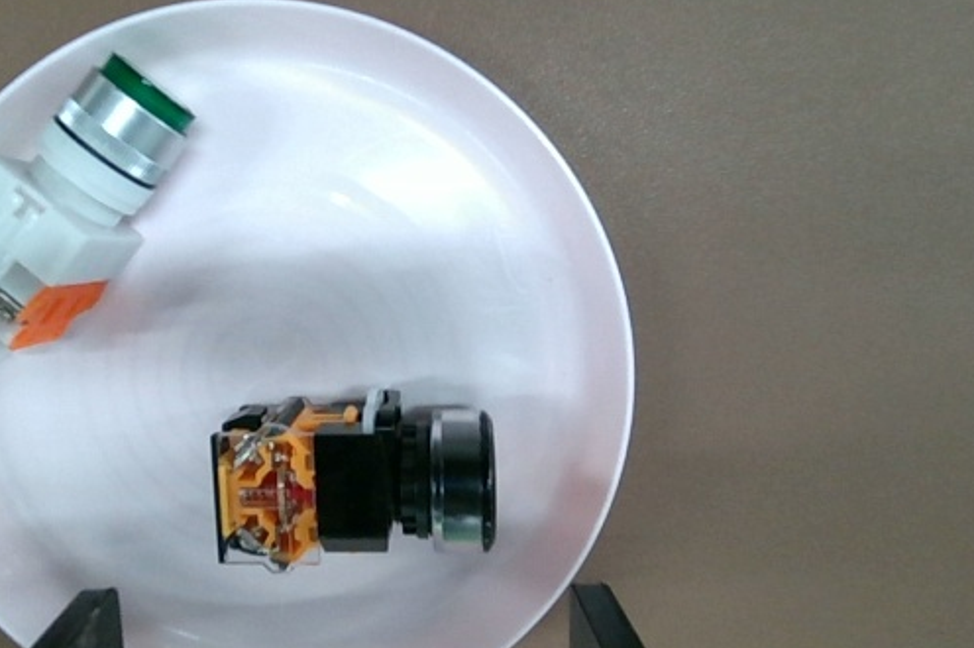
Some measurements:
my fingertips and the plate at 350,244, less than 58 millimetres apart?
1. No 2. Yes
1
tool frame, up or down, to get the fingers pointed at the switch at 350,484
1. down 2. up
2
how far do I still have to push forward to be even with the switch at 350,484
1.7 centimetres.
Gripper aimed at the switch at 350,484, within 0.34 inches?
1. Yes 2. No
2
